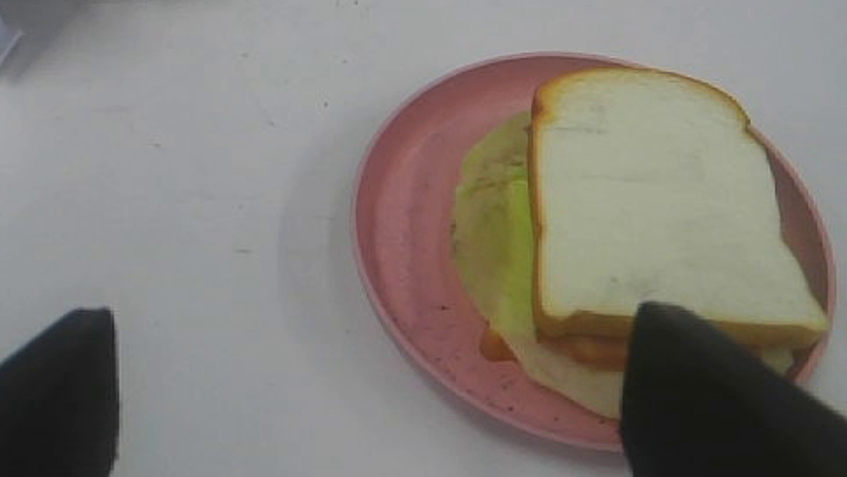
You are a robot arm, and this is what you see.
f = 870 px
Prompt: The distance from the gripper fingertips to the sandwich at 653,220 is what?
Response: 0.273 meters

